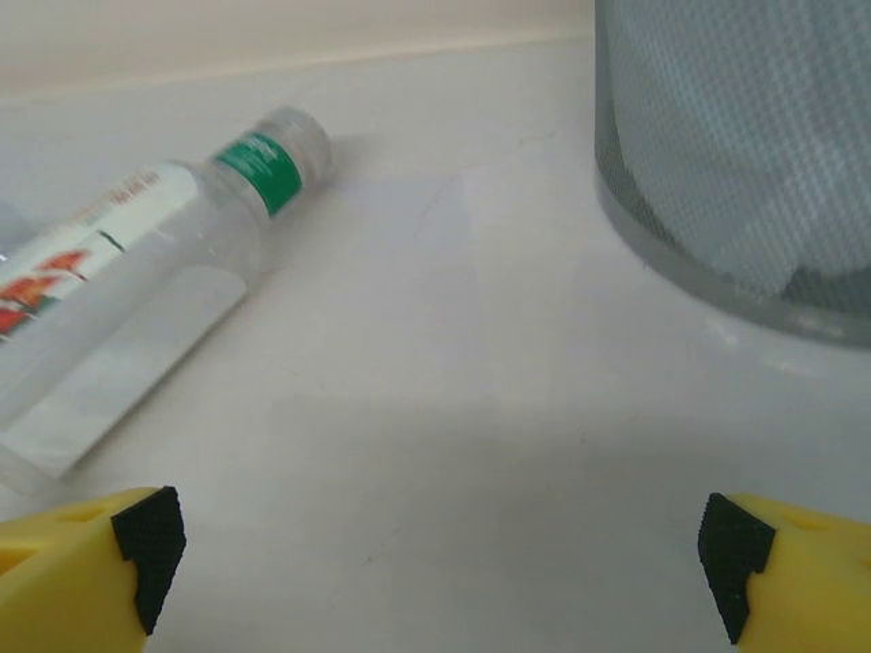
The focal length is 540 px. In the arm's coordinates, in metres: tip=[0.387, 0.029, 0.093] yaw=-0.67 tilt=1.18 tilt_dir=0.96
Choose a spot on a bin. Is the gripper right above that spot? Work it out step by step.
Bin: at (742, 163)
Spot straight below the gripper: (480, 618)
Error right in the picture ≈ 0.091 m
Error up in the picture ≈ 0.108 m
Picture right, in the arm's axes = (cos(yaw), sin(yaw)) = (cos(-0.67), sin(-0.67)) = (0.784, -0.621)
Picture up, in the arm's axes = (-sin(yaw), cos(yaw)) = (0.621, 0.784)
Move = error right × picture right + error up × picture up = 0.091 × (0.784, -0.621) + 0.108 × (0.621, 0.784) = (0.138, 0.028) m
Target = tip + move = (0.387, 0.029) + (0.138, 0.028) = (0.525, 0.057) m
Distance to move = √(0.138² + 0.028²) = 0.141 m
Lined up (within 0.02 m)? 0.141 ≥ 0.02, so no
